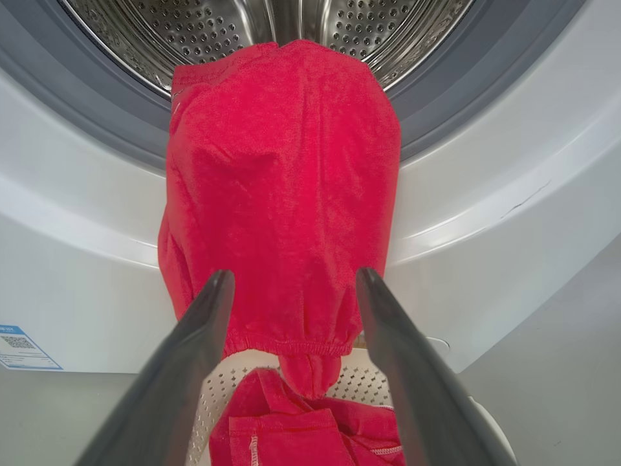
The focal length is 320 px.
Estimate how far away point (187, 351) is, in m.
0.073
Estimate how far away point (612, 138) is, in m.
0.183
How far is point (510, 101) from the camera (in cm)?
18.5
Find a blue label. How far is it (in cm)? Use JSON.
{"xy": [6, 343], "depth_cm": 34.9}
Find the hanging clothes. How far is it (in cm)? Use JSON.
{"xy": [280, 181], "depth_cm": 17.7}
